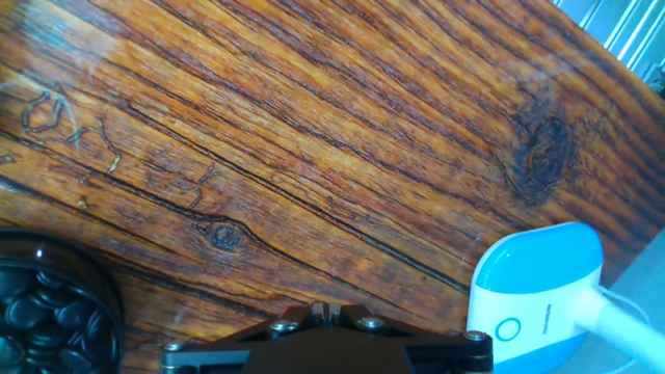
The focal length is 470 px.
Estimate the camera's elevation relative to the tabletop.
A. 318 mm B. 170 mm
A.
